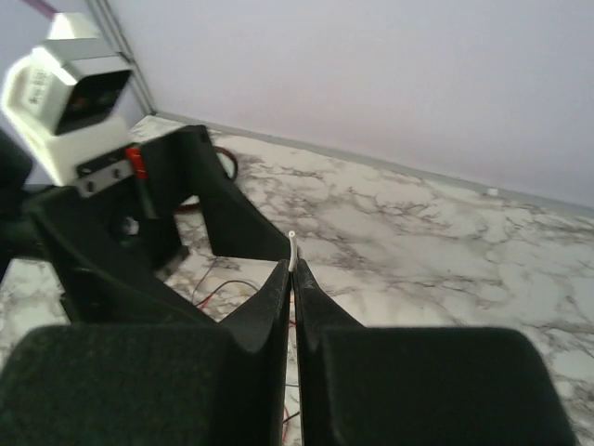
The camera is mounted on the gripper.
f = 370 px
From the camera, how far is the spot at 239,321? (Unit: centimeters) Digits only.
8.6

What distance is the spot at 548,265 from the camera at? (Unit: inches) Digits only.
21.3

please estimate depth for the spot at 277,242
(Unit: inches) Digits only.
10.4

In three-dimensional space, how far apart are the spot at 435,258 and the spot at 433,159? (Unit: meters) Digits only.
0.225

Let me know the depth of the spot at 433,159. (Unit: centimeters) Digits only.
70.2

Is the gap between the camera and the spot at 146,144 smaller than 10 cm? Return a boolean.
false

